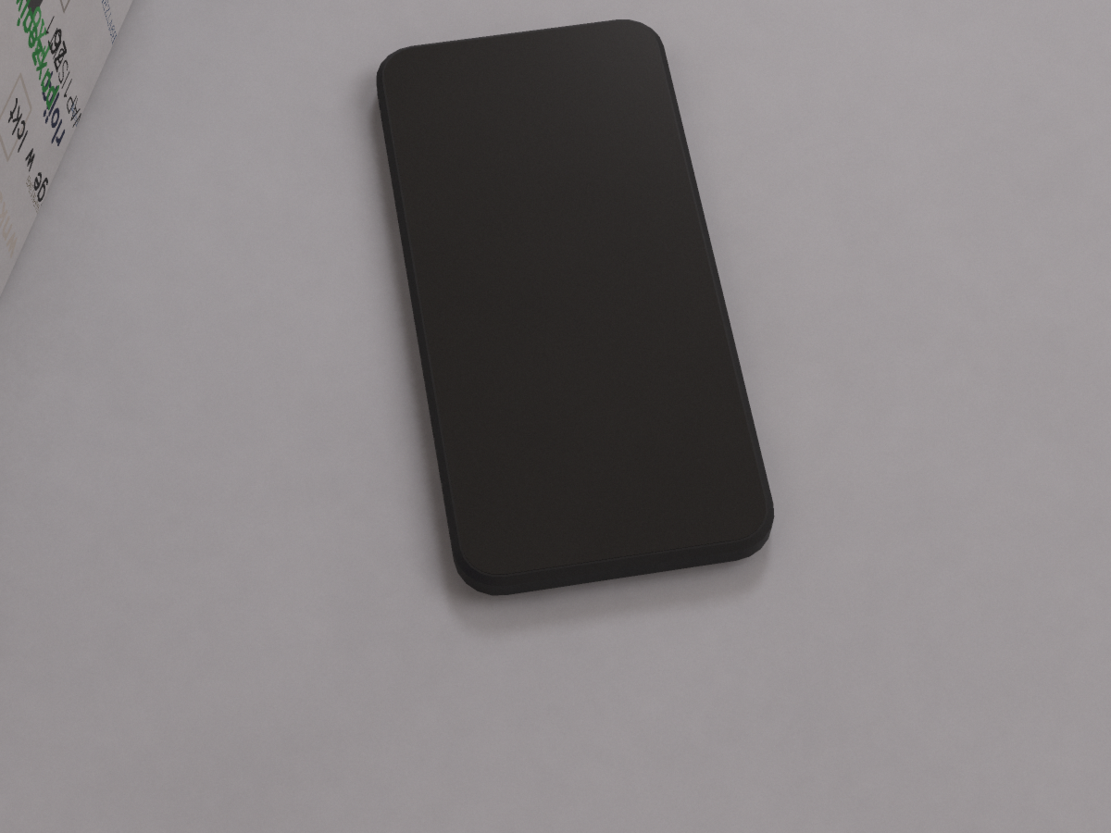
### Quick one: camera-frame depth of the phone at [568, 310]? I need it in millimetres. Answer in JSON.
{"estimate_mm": 541}

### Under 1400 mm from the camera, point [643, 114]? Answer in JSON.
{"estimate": true}

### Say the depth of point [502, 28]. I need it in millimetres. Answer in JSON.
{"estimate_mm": 591}

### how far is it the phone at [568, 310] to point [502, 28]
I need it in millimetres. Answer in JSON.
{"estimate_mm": 90}

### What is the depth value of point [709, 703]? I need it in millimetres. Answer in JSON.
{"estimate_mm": 503}

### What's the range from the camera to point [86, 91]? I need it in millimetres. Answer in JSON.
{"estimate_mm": 575}

